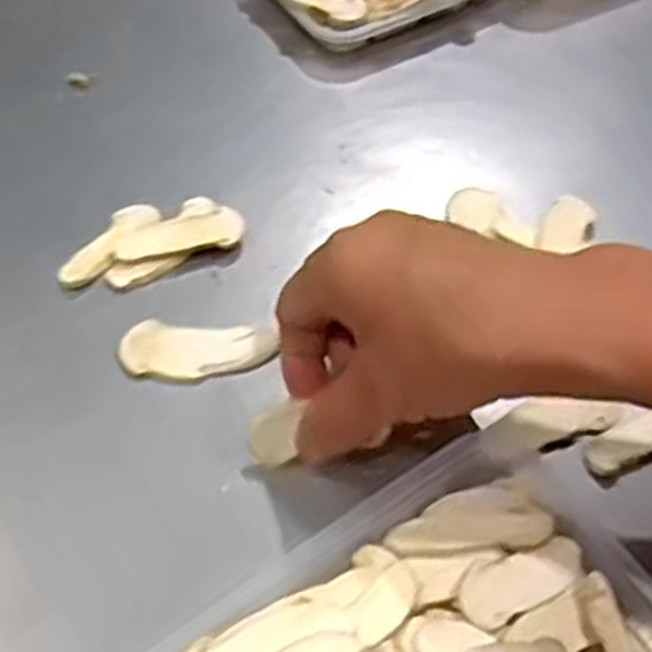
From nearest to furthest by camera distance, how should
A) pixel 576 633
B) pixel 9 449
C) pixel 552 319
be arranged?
1. pixel 552 319
2. pixel 576 633
3. pixel 9 449

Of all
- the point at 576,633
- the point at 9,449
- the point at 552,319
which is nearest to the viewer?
the point at 552,319

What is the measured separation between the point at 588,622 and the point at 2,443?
1.238 ft

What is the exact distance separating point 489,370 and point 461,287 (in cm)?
2.6

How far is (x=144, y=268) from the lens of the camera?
0.41m

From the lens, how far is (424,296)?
29.6 centimetres

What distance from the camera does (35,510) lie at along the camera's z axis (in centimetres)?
58.7

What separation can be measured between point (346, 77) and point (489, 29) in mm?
85

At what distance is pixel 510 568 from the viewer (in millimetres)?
325

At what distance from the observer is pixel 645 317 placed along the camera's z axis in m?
0.28

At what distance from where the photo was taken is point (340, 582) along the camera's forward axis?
325mm

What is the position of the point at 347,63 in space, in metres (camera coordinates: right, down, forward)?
(0.011, -0.141, 0.506)

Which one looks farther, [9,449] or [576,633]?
[9,449]

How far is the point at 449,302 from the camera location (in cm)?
29.3

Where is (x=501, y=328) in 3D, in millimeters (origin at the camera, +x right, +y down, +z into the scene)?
(53, 1, 289)

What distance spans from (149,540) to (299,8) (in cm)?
32.8

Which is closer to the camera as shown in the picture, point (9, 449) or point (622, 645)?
point (622, 645)

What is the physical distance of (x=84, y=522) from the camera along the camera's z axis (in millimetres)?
600

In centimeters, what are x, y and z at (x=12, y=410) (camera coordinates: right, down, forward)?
(-17.7, 4.6, 58.5)

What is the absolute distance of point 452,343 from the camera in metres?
0.29

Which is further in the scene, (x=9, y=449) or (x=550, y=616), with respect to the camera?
(x=9, y=449)

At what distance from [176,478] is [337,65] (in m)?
0.27

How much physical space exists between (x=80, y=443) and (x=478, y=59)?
0.32 m
